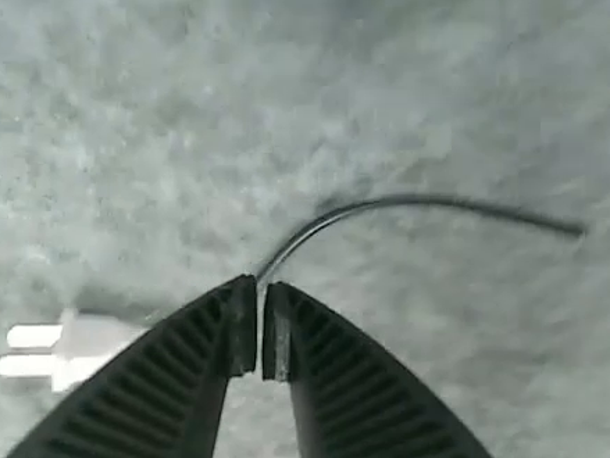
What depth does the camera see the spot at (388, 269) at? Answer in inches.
7 inches

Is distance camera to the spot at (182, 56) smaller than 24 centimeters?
Yes

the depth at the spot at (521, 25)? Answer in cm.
15 centimeters

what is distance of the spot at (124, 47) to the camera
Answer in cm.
16 centimeters

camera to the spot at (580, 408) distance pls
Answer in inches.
8 inches

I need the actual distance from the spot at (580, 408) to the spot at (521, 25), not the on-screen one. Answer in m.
0.13 meters

